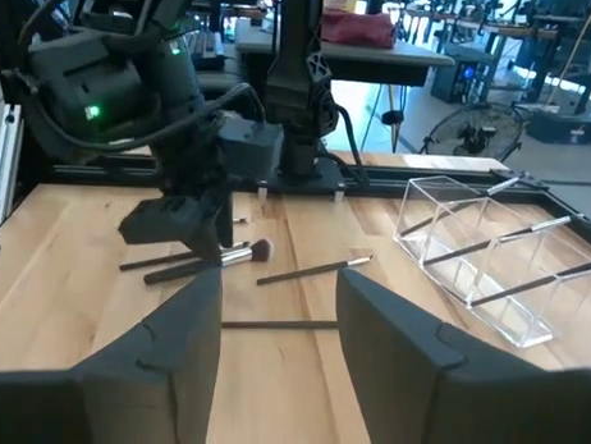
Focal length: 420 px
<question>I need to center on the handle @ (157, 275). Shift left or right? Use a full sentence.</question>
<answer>To bring the tool in line with the handle @ (157, 275), nudge it left.</answer>
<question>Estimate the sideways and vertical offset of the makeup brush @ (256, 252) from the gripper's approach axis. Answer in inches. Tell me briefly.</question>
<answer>It's 0.1in to the right and 5.4in down.</answer>
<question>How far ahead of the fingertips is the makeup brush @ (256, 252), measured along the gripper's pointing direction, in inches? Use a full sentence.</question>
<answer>Measured along the approach axis, the fingertips are short of the makeup brush @ (256, 252) by 12.0in.</answer>
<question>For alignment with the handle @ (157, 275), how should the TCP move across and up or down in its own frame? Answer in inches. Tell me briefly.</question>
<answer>It's 3.7in to the left and 5.6in down.</answer>
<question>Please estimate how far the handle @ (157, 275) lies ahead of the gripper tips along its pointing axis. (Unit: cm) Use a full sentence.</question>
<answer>The forward distance from the fingertips along the approach axis to the handle @ (157, 275) is 26.7cm.</answer>
